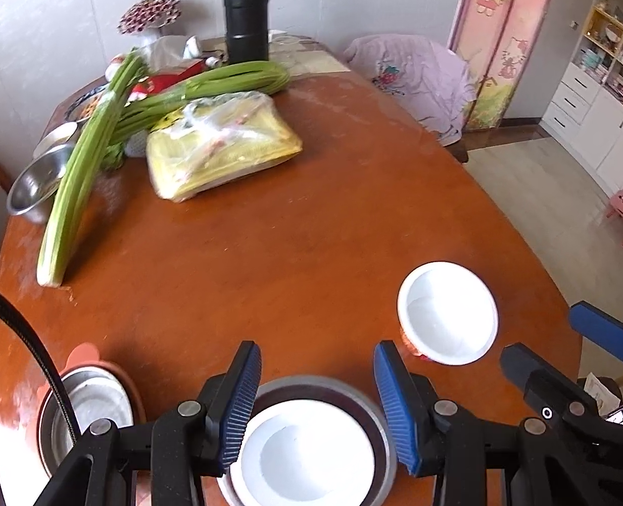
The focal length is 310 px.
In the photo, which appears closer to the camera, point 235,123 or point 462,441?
point 462,441

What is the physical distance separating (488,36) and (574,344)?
5.951ft

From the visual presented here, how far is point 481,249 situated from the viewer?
0.383 meters

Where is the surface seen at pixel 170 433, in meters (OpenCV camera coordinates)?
(-0.037, 0.047, 0.065)

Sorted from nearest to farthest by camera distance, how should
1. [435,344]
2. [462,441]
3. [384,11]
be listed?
[462,441] → [435,344] → [384,11]

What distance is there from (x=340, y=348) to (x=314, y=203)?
199 mm

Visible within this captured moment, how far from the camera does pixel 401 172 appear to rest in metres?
0.460

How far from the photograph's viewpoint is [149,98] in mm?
429

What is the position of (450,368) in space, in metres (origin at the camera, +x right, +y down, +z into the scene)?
(0.148, 0.122, 0.290)

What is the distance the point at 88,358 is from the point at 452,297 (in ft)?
1.314

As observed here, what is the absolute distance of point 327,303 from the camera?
33.1cm

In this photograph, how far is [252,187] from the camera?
426 millimetres

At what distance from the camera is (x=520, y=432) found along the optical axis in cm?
5.8

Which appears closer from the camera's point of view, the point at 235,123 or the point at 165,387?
the point at 165,387

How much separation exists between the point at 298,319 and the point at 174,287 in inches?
5.85

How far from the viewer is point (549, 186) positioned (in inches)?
67.55

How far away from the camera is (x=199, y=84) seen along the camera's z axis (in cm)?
46.5
